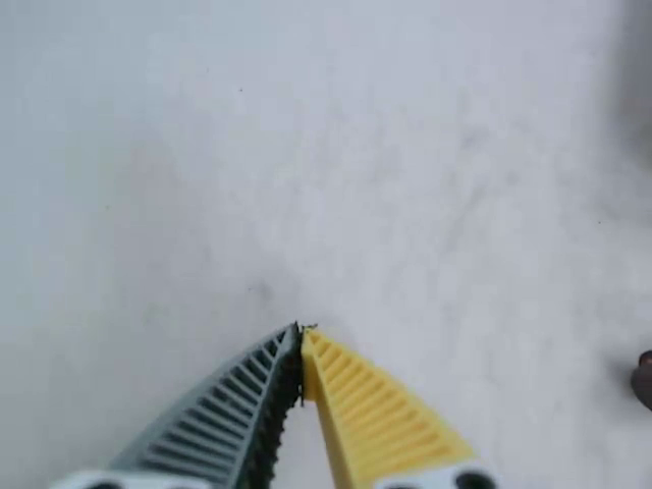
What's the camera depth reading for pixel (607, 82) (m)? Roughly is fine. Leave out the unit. 0.19
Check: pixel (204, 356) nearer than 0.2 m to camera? yes
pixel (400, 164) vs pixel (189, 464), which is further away pixel (400, 164)
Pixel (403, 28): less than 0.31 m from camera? yes
